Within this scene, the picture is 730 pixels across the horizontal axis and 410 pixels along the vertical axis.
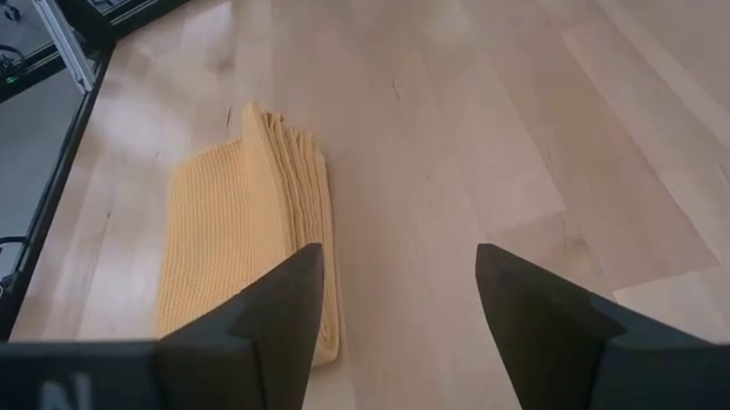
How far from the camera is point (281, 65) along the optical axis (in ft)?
1.262

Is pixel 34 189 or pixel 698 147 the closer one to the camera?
pixel 698 147

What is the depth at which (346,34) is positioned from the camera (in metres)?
0.368

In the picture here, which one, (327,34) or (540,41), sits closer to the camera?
(540,41)

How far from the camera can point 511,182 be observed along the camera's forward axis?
0.229 m

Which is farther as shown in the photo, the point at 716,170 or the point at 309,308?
the point at 716,170

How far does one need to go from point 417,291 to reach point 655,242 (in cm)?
12.3

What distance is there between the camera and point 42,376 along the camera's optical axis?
0.114 ft

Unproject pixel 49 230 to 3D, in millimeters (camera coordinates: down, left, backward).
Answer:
(27, 333, -401)

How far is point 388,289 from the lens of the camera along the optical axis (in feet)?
0.742

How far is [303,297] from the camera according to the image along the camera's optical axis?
8.4cm

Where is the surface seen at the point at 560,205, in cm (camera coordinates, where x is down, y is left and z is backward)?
(0.0, -11.0, -21.2)

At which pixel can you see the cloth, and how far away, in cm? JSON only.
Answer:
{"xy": [243, 229], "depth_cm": 26.9}

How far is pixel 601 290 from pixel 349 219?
152mm

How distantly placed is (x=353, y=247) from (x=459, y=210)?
7.2 cm

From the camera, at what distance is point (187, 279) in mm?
264

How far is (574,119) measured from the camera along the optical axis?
0.234m

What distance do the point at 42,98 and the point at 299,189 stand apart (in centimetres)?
57.9
